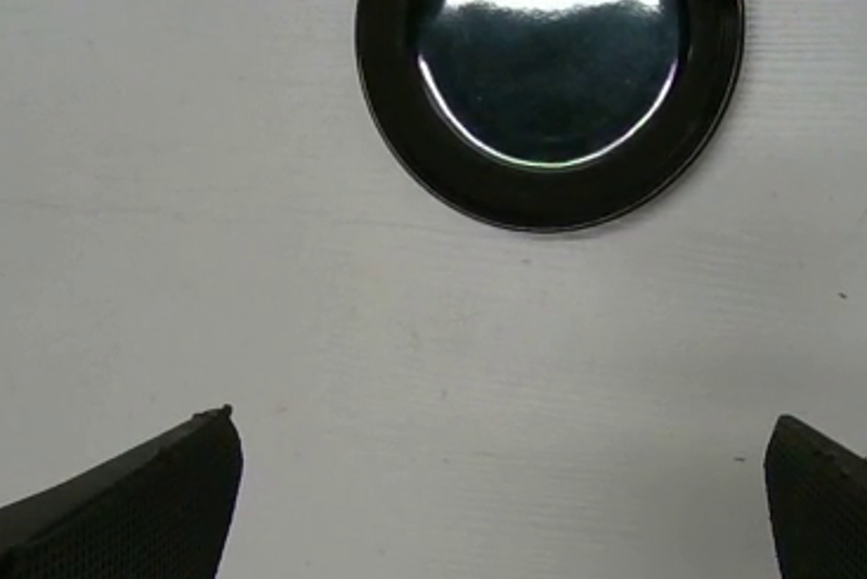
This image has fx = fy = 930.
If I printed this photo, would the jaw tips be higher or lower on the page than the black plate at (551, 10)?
lower

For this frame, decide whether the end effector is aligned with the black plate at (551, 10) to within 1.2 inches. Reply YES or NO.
NO

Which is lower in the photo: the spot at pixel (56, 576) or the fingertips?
the spot at pixel (56, 576)

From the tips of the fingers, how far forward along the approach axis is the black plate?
~9 inches

